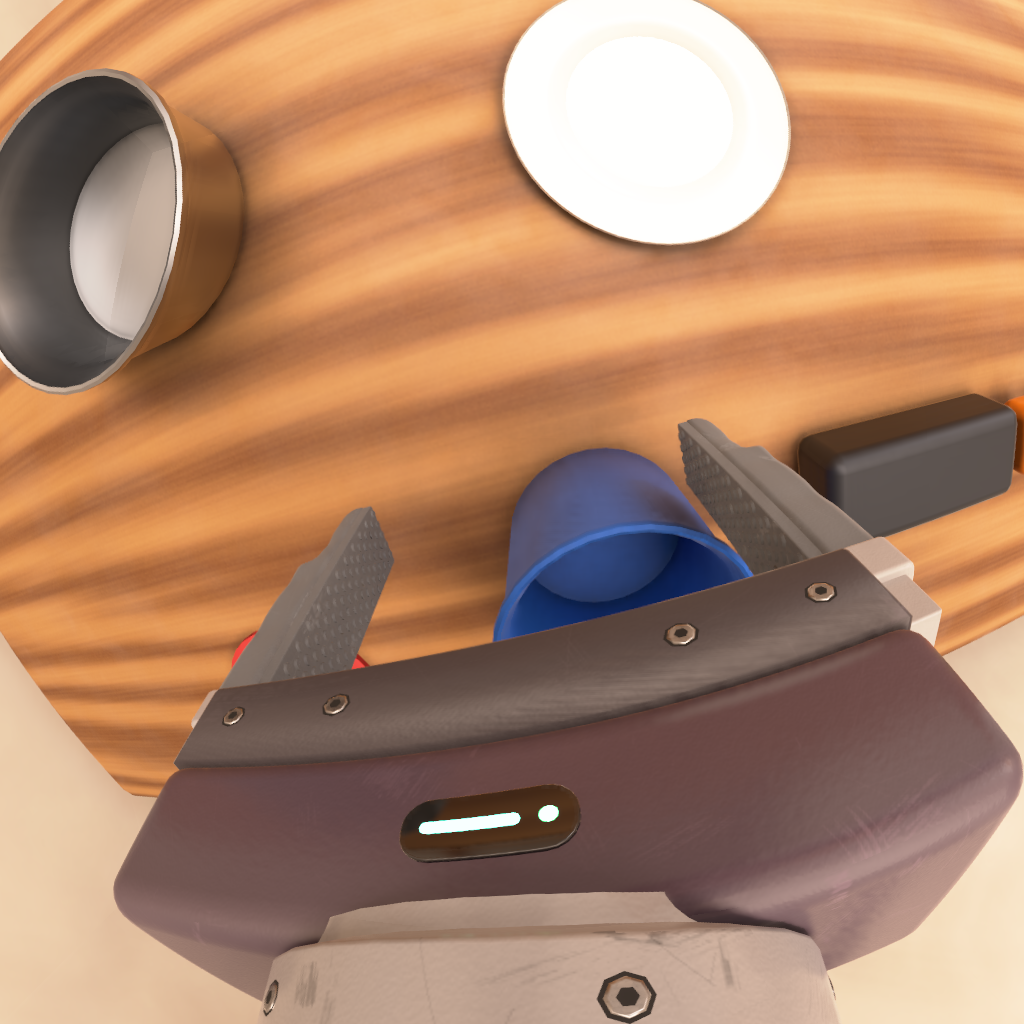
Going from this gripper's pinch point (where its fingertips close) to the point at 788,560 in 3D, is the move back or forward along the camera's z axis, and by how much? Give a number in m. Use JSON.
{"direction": "back", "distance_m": 0.089}

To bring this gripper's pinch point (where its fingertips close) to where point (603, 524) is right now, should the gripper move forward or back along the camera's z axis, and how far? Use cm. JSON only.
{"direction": "back", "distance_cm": 2.4}

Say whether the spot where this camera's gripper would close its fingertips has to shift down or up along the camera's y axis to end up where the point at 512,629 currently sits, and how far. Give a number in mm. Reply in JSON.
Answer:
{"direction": "down", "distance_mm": 49}

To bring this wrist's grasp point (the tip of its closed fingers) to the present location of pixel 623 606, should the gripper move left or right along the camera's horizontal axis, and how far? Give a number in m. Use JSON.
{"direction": "right", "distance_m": 0.049}

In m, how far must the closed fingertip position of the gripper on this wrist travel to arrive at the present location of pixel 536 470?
0.055

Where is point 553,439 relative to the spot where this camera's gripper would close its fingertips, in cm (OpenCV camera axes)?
(1.2, -2.6, 4.7)

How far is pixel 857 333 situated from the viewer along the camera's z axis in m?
0.206

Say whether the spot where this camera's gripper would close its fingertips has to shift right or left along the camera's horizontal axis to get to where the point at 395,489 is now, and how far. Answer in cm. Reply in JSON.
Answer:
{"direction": "left", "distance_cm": 6.0}

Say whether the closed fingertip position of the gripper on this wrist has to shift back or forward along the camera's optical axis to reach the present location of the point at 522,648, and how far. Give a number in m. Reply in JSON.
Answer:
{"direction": "back", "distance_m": 0.112}

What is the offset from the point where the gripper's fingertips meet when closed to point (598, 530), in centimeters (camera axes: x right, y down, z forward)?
(1.9, 1.1, -3.3)

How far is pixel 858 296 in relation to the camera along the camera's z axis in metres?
0.198

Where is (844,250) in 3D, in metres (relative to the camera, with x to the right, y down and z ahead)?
(0.152, -0.120, 0.190)

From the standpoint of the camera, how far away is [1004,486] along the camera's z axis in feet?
0.635

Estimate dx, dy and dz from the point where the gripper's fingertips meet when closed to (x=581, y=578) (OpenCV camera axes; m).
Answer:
(0.028, 0.039, 0.073)

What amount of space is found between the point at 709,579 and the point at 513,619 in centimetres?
8.2

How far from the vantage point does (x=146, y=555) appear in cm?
26.2

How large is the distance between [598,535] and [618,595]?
120 mm

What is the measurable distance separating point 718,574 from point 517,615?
0.267ft

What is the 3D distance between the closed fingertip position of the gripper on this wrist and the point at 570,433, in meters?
0.057

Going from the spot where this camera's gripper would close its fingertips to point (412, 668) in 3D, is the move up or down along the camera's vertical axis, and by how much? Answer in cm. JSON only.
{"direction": "down", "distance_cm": 2.9}
